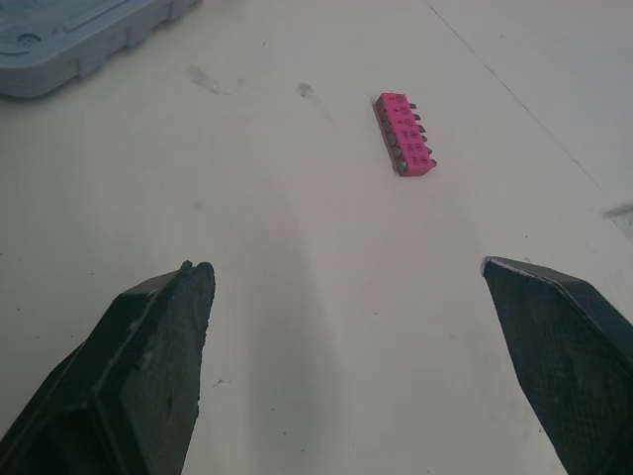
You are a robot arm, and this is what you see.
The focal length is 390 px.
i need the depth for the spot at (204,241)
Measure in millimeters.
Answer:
about 149 mm
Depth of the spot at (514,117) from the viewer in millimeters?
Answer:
about 278 mm
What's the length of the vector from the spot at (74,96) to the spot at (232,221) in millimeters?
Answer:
about 81 mm
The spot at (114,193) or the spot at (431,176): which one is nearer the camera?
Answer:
the spot at (114,193)
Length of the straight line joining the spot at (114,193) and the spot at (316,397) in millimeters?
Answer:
about 107 mm
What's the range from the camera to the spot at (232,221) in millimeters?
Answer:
about 157 mm
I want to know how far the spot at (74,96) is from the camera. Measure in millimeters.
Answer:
about 153 mm
